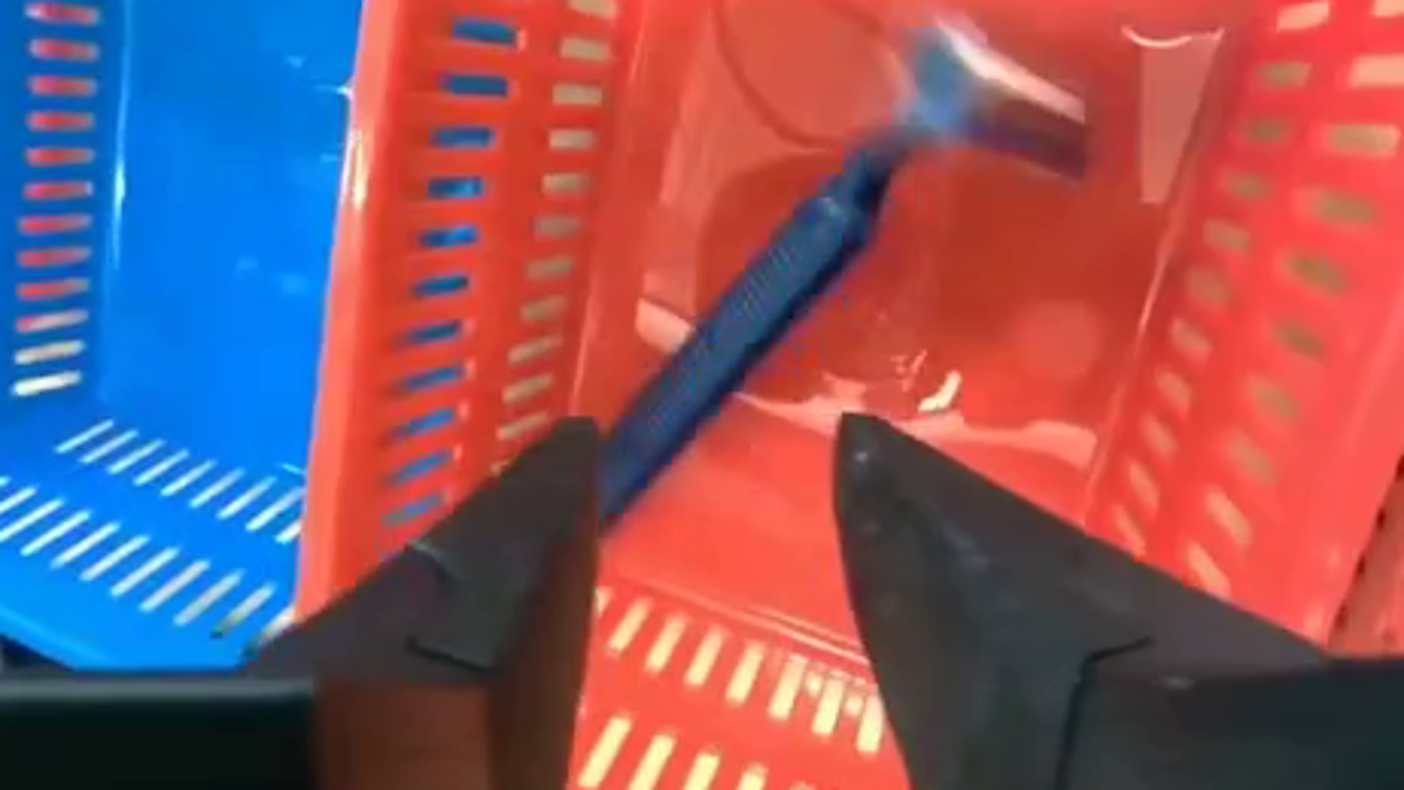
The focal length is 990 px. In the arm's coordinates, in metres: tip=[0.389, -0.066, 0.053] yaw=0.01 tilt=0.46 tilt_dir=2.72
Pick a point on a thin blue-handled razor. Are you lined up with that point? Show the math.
Thin blue-handled razor: at (849, 220)
Going straight down, the gripper lands at: (851, 364)
Gap right in the image ~ 0.000 m
Gap up in the image ~ 0.023 m
Image right, in the arm's axes = (cos(yaw), sin(yaw)) = (cos(0.01), sin(0.01)) = (1.000, 0.010)
Image up, in the arm's axes = (-sin(yaw), cos(yaw)) = (-0.010, 1.000)
Move = gap right * image right + gap up * image up = 0.000 * (1.000, 0.010) + 0.023 * (-0.010, 1.000) = (0.000, 0.023) m
New position = tip + move = (0.389, -0.066) + (0.000, 0.023) = (0.389, -0.043) m
Distance to move = sqrt(0.000**2 + 0.023**2) = 0.023 m
Lined up (within 0.02 m)? 0.023 >= 0.02, so no
